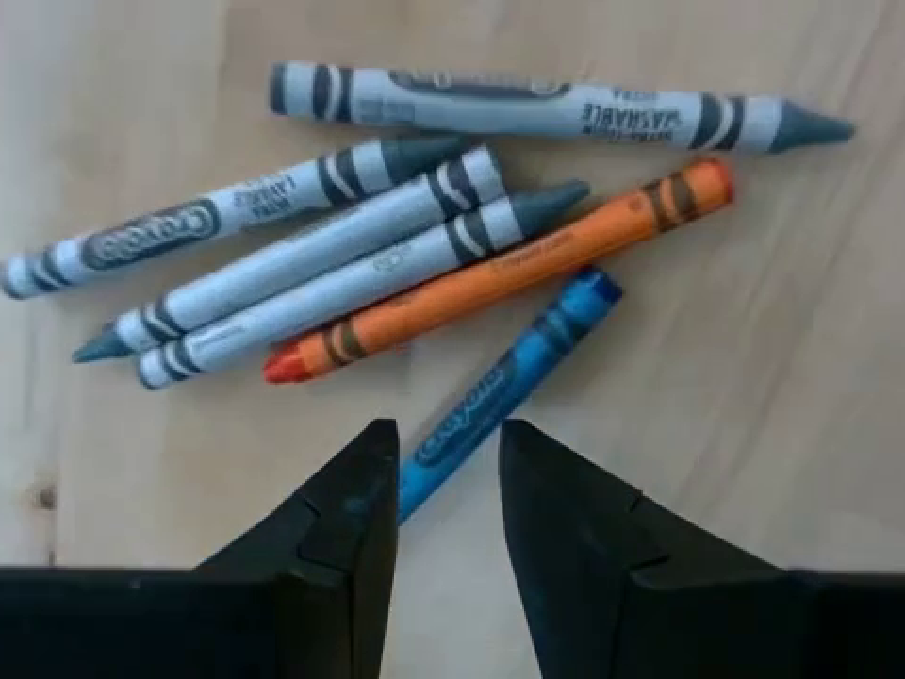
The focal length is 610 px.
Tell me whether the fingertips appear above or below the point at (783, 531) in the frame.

The fingertips appear above the point at (783, 531) in the frame.

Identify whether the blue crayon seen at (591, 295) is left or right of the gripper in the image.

Right.

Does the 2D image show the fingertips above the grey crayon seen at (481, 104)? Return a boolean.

False.

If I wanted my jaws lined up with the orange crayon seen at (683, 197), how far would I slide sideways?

From here, 1.4 in to the right.

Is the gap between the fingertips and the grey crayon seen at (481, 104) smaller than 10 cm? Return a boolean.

True

